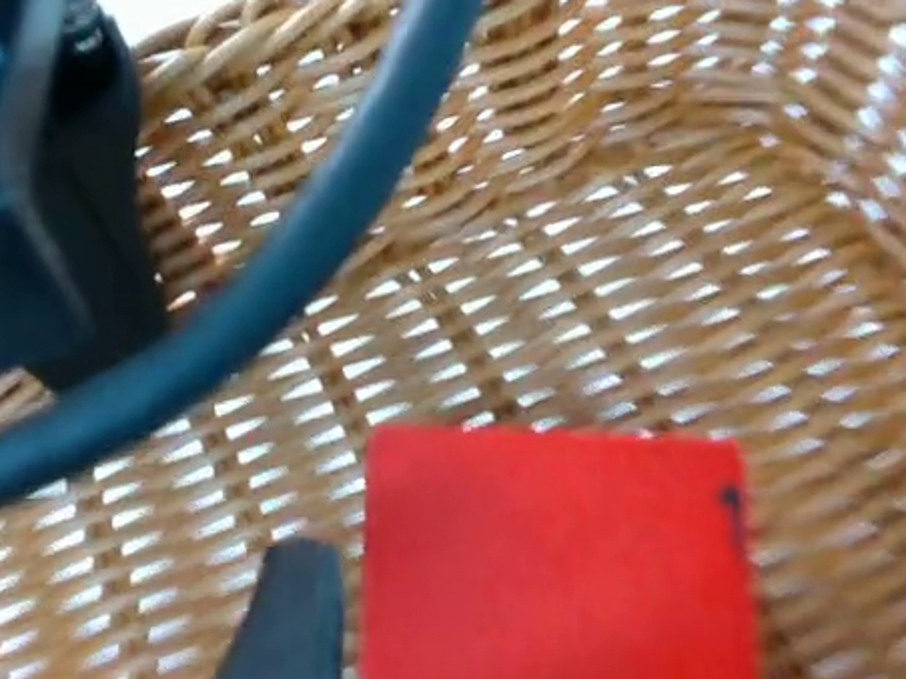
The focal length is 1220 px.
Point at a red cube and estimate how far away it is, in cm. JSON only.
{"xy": [560, 581], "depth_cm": 16.7}
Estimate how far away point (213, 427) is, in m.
0.251
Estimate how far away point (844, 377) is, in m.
0.230
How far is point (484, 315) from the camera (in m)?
0.249
